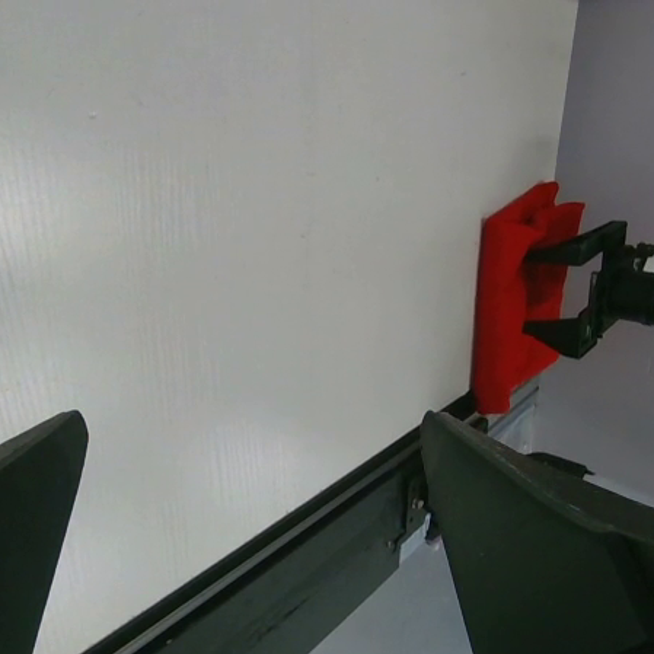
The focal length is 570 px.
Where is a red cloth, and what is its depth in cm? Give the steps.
Location: (517, 292)
Edge pixels: (498, 413), (539, 183)
Apparent size = sqrt((539 - 498)**2 + (413 - 183)**2) = 234 px
Physical size ~ 27.6 cm
Depth = focal length * physical size / apparent size = 570 * 27.6 / 234 = 67.2 cm
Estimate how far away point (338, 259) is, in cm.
44.0
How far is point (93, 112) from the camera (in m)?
0.273
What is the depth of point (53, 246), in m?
0.273
